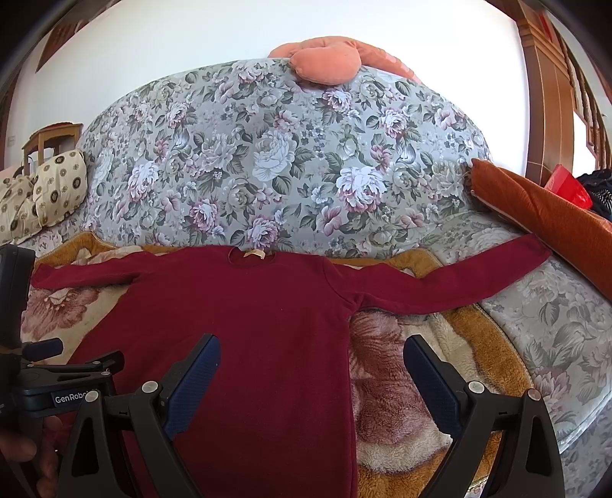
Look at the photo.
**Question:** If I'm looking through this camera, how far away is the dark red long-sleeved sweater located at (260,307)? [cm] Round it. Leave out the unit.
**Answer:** 32

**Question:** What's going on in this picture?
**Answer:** A dark red long-sleeved top is laid out on a fuzzy patterned blanket over a floral sofa, with black gripper jaws in the foreground.

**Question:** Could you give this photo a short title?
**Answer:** Garment Spread on a Floral Sofa

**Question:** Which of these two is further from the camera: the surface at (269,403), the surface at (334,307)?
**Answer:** surface at (334,307)

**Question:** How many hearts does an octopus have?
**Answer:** An octopus has three hearts.

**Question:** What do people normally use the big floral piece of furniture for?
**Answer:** Sitting and relaxing

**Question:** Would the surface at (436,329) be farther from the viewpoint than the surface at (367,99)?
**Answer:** no

